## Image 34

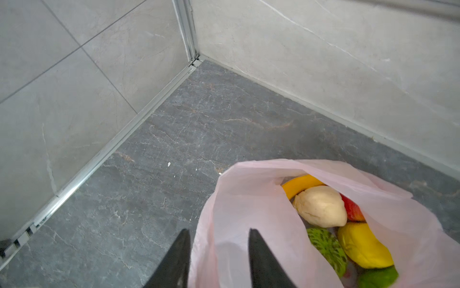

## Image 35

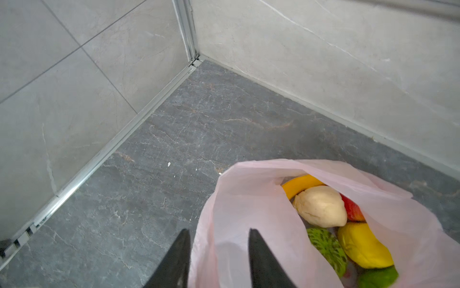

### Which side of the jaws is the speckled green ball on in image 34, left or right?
right

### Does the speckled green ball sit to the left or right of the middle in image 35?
right

